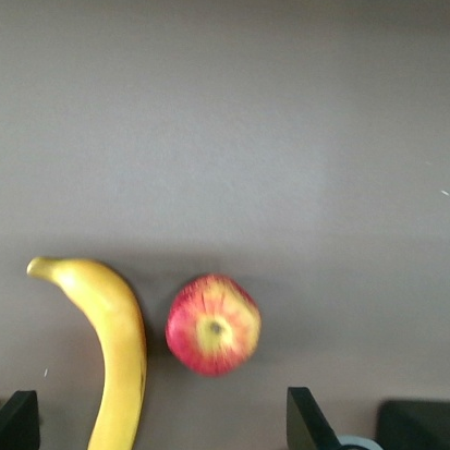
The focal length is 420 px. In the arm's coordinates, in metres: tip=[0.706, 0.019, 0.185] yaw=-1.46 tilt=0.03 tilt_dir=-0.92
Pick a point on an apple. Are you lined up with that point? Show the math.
Apple: at (214, 324)
Where the gripper would land: (172, 309)
Gap right in the picture ≈ 0.030 m
Gap up in the picture ≈ -0.009 m
Picture right, in the arm's axes = (cos(yaw), sin(yaw)) = (cos(-1.46), sin(-1.46)) = (0.111, -0.994)
Picture up, in the arm's axes = (-sin(yaw), cos(yaw)) = (0.994, 0.111)
Move = gap right · picture right + gap up · picture up = 0.030 · (0.111, -0.994) + (-0.009) · (0.994, 0.111) = (-0.006, -0.031) m
Target = tip + move = (0.706, 0.019) + (-0.006, -0.031) = (0.700, -0.012) m
Distance to move = √((-0.006)² + (-0.031)²) = 0.032 m
Lined up (within 0.02 m)? 0.032 ≥ 0.02, so no
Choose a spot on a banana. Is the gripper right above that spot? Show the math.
Banana: at (87, 282)
Where the gripper would land: (172, 309)
Gap right in the picture ≈ -0.065 m
Gap up in the picture ≈ 0.019 m
Picture right, in the arm's axes = (cos(yaw), sin(yaw)) = (cos(-1.46), sin(-1.46)) = (0.111, -0.994)
Picture up, in the arm's axes = (-sin(yaw), cos(yaw)) = (0.994, 0.111)
Move = gap right · picture right + gap up · picture up = -0.065 · (0.111, -0.994) + 0.019 · (0.994, 0.111) = (0.012, 0.067) m
Target = tip + move = (0.706, 0.019) + (0.012, 0.067) = (0.718, 0.086) m
Distance to move = √(0.012² + 0.067²) = 0.068 m
Lined up (within 0.02 m)? 0.068 ≥ 0.02, so no
